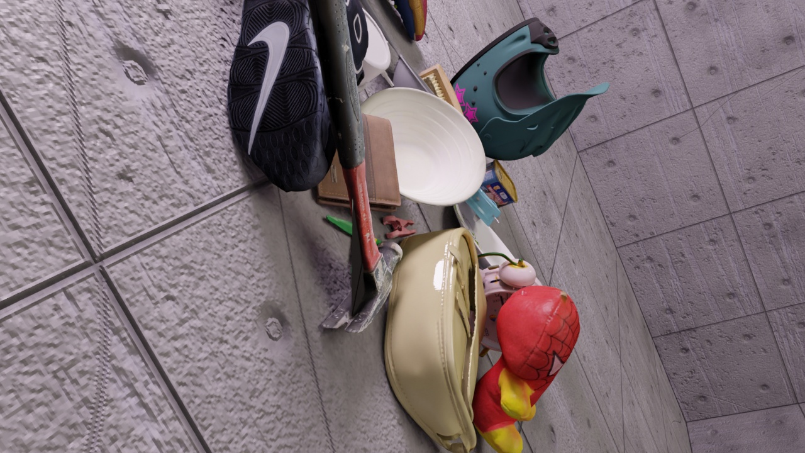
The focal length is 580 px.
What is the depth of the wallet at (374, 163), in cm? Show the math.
Edges: (371, 115), (371, 210)
True size ≈ 10.3 cm
Apparent size = 210 - 115 = 95 px
Depth = focal length · true size / apparent size = 580 · 10.3 / 95 = 62.9 cm
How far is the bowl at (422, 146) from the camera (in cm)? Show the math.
Edges: (403, 87), (457, 203)
True size ≈ 16.2 cm
Apparent size = √((457 - 403)² + (203 - 87)²) = 128 px
Depth = focal length · true size / apparent size = 580 · 16.2 / 128 = 73.4 cm
